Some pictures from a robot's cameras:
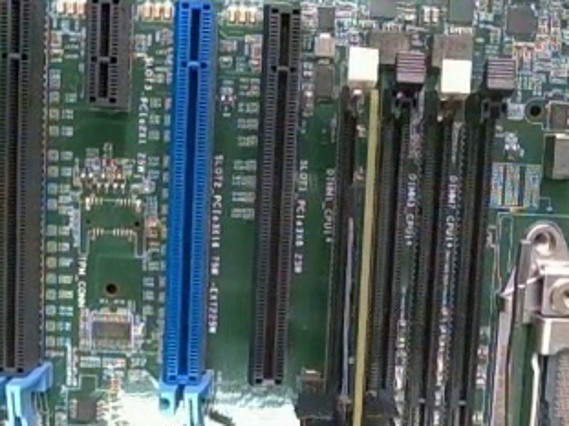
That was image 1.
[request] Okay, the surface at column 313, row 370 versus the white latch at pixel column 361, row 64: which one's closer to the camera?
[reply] The white latch at pixel column 361, row 64.
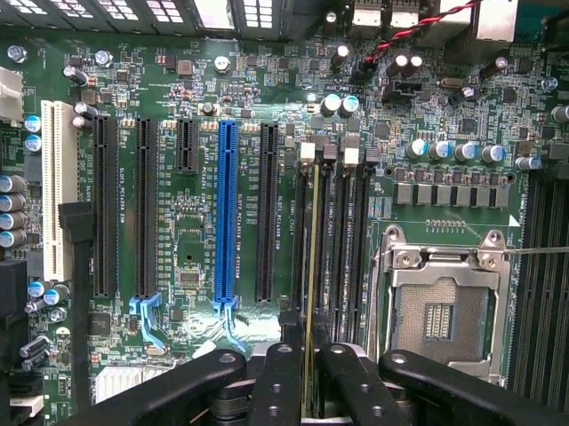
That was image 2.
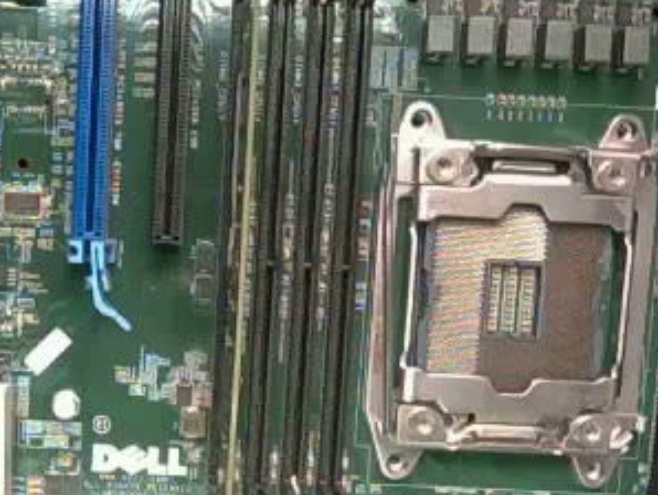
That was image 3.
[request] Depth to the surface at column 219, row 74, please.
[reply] 24 cm.
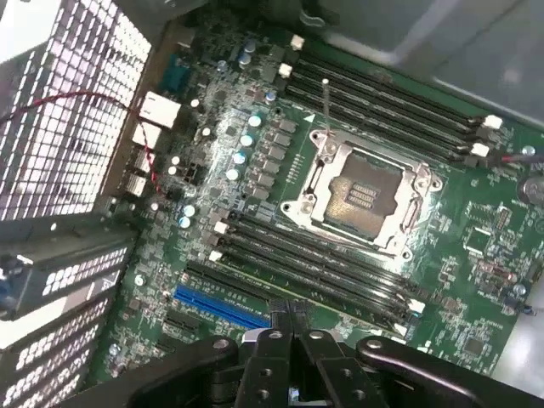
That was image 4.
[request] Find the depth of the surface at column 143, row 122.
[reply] 22 cm.
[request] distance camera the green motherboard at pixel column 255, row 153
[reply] 24 cm.
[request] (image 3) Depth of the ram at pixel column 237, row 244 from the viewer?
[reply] 24 cm.
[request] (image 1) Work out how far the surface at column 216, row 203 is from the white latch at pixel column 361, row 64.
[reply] 5 cm.
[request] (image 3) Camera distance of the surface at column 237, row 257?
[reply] 24 cm.
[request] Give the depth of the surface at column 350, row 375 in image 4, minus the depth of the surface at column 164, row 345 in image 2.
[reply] -10 cm.
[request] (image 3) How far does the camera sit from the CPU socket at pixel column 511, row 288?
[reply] 25 cm.
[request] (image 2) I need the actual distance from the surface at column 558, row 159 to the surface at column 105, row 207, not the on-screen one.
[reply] 23 cm.
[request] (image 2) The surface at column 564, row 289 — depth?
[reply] 19 cm.
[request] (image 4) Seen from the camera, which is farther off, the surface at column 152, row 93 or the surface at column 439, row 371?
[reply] The surface at column 152, row 93.
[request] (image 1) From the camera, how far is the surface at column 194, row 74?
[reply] 17 cm.
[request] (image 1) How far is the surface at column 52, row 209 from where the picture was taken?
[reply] 18 cm.
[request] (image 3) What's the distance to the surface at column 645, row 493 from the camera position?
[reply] 26 cm.
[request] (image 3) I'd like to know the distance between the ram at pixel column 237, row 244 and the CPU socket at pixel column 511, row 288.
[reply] 8 cm.
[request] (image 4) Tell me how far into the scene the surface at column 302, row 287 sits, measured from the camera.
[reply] 25 cm.
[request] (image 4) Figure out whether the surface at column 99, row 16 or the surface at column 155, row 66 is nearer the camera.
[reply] The surface at column 99, row 16.
